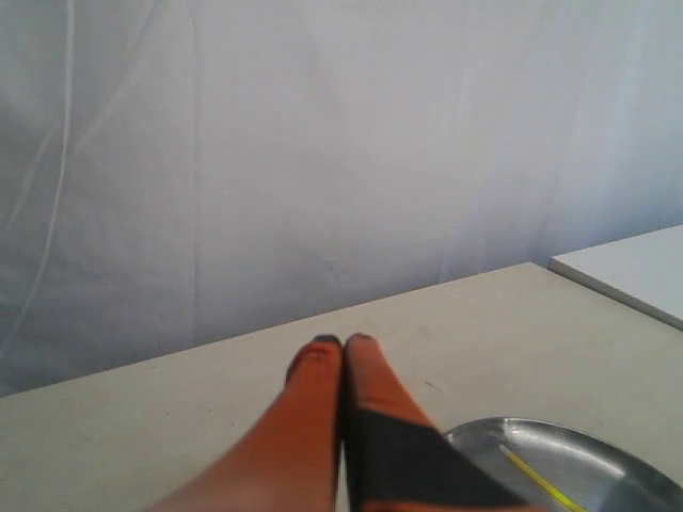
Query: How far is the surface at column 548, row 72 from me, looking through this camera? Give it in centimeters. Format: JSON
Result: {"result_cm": 100.5}
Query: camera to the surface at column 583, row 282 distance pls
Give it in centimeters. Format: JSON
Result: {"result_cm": 98.2}
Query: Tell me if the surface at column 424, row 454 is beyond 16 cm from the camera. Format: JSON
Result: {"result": false}
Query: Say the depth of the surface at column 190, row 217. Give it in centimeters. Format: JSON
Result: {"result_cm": 70.7}
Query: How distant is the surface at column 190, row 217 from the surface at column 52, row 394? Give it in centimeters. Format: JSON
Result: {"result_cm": 26.9}
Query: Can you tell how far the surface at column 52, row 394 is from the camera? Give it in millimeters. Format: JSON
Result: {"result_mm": 527}
